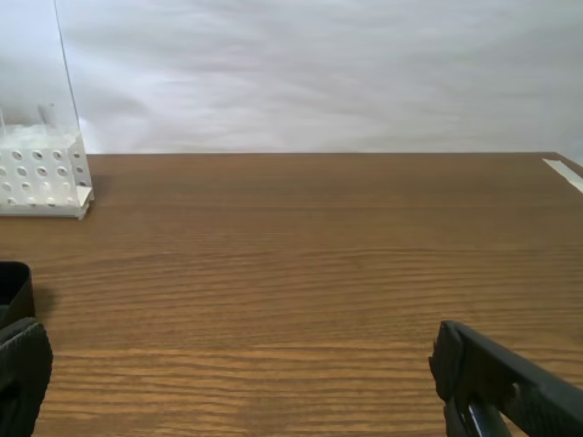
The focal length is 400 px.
The side offset from the fingertips to the translucent white rack at (13,171) works out to 26.5 cm left.
The fingertips would draw even with the translucent white rack at (13,171) after a forward move of 29.9 cm.
